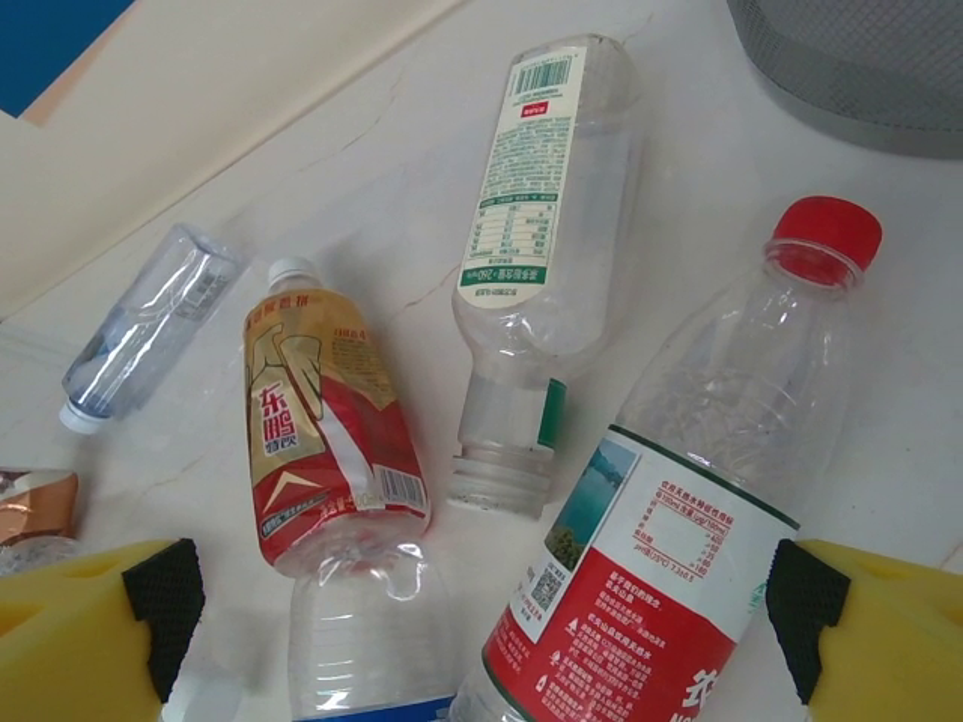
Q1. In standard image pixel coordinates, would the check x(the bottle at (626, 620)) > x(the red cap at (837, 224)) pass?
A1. No

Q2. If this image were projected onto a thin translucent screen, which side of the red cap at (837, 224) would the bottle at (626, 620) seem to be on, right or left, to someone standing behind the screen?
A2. Right

